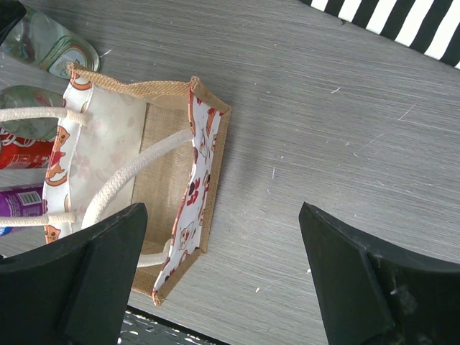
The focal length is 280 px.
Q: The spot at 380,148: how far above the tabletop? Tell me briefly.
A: Measured up from the tabletop, the spot at 380,148 is at 0.0 cm.
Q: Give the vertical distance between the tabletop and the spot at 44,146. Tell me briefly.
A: Measured up from the tabletop, the spot at 44,146 is at 5.8 cm.
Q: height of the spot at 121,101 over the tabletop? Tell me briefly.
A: Relative to the tabletop, the height of the spot at 121,101 is 7.5 cm.
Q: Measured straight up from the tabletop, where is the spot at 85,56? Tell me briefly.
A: The spot at 85,56 is 4.2 cm above the tabletop.
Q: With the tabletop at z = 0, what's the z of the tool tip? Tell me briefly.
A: The tool tip's height over the tabletop is 25.2 cm.
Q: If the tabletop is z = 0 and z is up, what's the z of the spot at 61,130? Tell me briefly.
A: Measured up from the tabletop, the spot at 61,130 is at 14.6 cm.
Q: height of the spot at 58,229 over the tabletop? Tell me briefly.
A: The spot at 58,229 is 13.9 cm above the tabletop.
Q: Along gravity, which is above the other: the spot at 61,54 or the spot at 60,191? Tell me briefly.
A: Of the spot at 61,54 and the spot at 60,191, the spot at 60,191 is higher.
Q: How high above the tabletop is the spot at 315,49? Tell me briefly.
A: Relative to the tabletop, the height of the spot at 315,49 is 0.0 cm.
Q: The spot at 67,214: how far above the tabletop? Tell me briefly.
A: Relative to the tabletop, the height of the spot at 67,214 is 13.3 cm.
